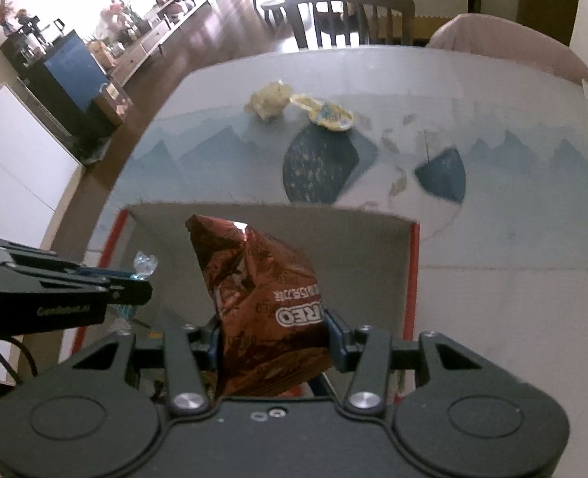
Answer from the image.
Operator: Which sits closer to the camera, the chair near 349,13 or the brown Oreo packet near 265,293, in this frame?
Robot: the brown Oreo packet
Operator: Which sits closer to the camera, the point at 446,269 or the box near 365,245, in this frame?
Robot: the box near 365,245
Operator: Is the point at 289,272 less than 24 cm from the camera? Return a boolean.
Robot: true
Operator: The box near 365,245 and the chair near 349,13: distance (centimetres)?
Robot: approximately 207.7 cm
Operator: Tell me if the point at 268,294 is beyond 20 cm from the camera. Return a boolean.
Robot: false
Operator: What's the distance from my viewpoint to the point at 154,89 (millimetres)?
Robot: approximately 2143 mm
